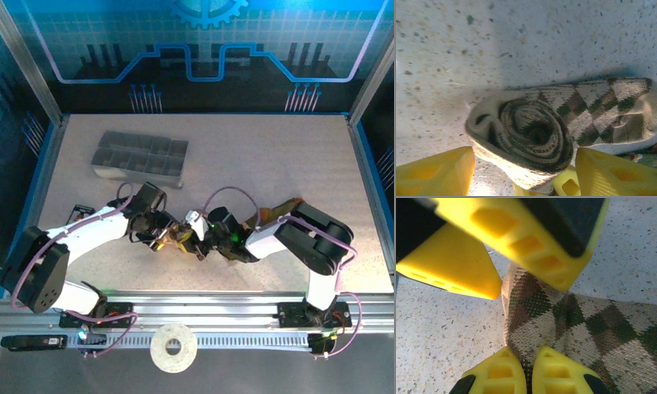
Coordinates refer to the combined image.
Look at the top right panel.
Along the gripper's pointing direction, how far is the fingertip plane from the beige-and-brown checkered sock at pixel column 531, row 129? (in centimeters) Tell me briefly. About 0.9cm, forward only.
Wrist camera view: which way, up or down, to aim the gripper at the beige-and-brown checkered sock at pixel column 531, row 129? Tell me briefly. Shift up.
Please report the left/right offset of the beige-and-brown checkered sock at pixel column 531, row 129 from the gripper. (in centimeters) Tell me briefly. Probably 0.4cm right.
